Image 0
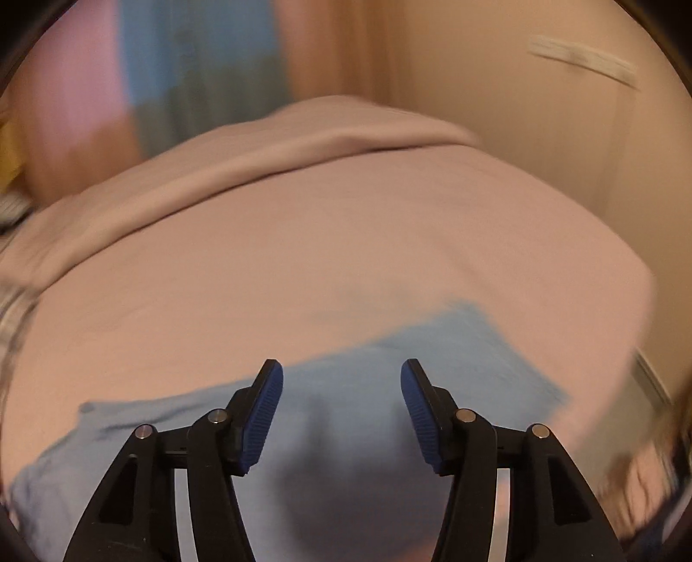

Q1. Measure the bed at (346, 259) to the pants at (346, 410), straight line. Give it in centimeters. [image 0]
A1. About 18.1 centimeters apart.

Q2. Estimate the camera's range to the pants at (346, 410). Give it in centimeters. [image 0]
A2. Roughly 18.7 centimeters.

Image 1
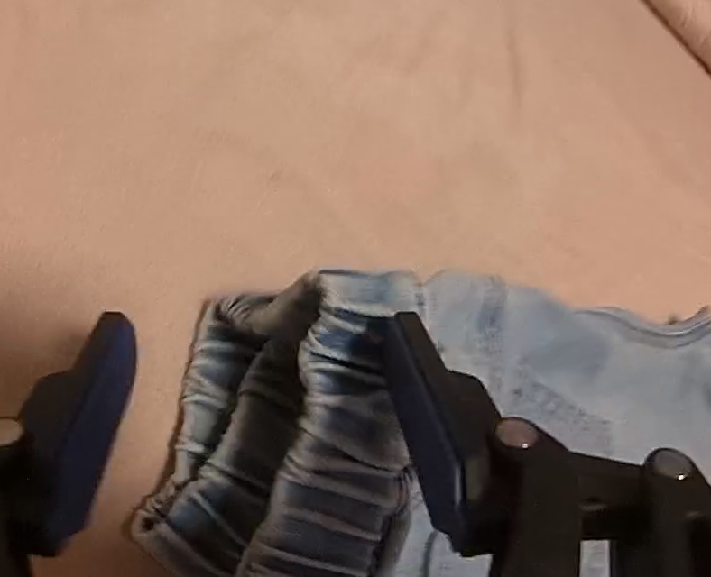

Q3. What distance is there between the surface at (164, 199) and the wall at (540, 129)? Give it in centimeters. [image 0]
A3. Approximately 125.7 centimeters.

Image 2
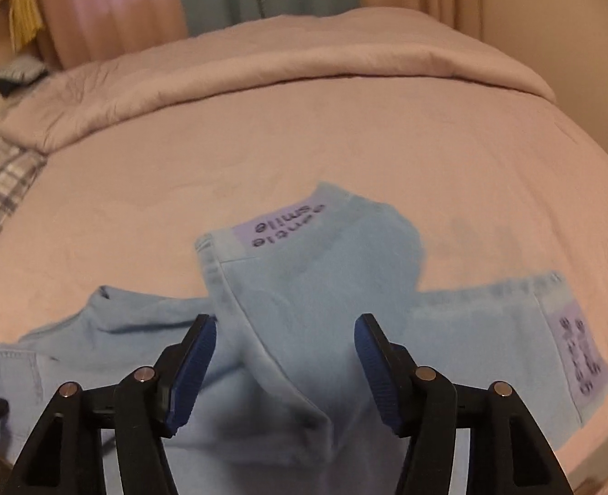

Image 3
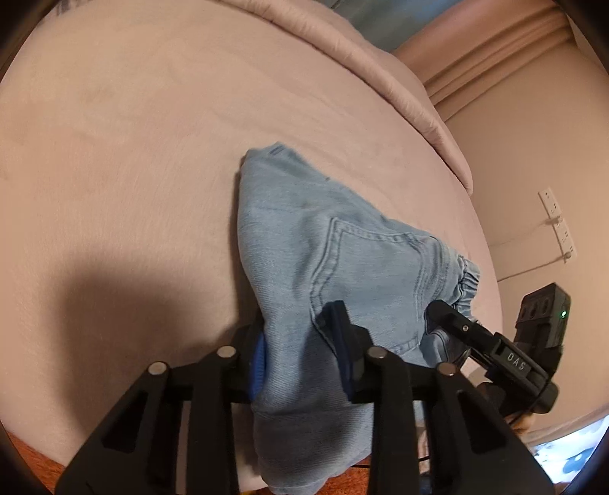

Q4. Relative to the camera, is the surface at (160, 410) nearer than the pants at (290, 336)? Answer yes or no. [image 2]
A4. Yes

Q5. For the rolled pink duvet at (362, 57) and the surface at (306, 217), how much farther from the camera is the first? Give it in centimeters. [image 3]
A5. My estimate is 27.7 centimeters.

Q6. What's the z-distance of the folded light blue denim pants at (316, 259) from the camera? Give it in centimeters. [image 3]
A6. About 13.4 centimeters from the camera.

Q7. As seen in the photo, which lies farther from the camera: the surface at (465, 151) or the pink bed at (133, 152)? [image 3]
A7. The surface at (465, 151) is farther.

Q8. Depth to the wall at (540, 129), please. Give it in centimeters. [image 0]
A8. Close to 65.3 centimeters.

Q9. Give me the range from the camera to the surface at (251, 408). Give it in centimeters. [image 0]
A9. Depth: 8.2 centimeters.

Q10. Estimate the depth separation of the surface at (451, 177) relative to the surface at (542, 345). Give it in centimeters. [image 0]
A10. Depth difference is 26.2 centimeters.

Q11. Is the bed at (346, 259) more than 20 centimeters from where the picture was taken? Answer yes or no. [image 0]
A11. Yes

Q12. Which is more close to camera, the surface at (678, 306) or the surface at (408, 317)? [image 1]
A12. The surface at (408, 317) is closer to the camera.

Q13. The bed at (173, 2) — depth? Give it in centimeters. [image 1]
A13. Close to 18.3 centimeters.

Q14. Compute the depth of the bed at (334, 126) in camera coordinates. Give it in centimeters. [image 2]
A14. The depth is 36.8 centimeters.

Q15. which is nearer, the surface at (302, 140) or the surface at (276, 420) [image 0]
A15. The nearer one is the surface at (276, 420).

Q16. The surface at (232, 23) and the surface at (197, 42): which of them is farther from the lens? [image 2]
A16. The surface at (232, 23) is the farther one.

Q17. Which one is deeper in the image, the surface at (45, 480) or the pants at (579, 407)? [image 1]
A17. That would be the pants at (579, 407).

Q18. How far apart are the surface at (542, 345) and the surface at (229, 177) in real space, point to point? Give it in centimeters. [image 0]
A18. It comes to 66.2 centimeters.

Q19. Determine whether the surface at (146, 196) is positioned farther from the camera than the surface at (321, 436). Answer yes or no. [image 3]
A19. Yes

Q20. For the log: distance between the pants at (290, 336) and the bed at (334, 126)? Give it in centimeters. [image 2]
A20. Around 30.2 centimeters, point to point.

